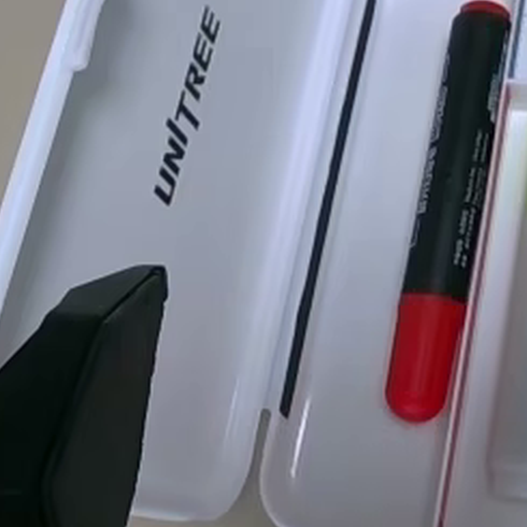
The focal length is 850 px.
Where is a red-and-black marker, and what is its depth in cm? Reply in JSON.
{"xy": [431, 308], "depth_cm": 22.4}
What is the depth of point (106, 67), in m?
0.19
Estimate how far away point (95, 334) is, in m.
0.10
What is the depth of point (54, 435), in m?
0.08
